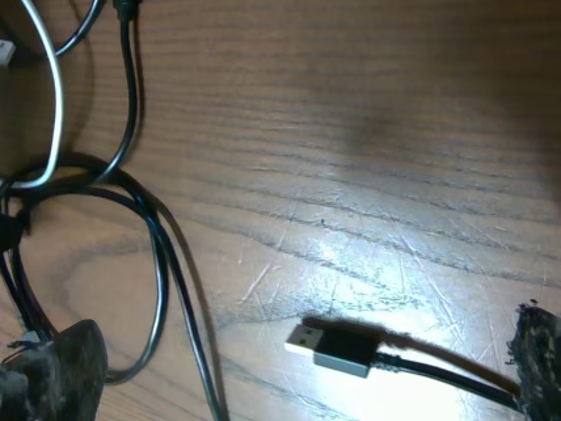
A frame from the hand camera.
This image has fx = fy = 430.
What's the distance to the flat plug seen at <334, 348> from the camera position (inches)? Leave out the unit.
6.4
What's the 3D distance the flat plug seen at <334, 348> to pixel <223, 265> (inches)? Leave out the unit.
2.3
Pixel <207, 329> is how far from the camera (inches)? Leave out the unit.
7.7
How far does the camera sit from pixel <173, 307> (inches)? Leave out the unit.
8.0
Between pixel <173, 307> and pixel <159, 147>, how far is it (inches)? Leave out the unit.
2.9
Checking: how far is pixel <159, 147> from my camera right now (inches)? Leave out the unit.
7.4
